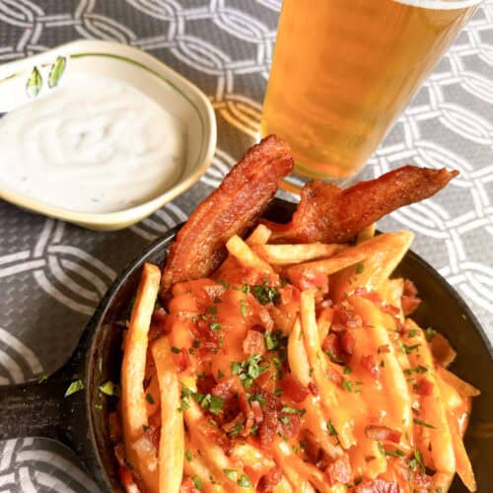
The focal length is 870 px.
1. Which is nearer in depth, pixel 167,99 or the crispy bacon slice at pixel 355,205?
The crispy bacon slice at pixel 355,205
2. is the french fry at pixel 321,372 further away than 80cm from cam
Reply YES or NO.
NO
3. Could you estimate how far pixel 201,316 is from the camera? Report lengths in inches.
13.8in
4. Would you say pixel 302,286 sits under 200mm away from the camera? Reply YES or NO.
NO
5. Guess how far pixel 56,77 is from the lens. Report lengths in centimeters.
44.3cm
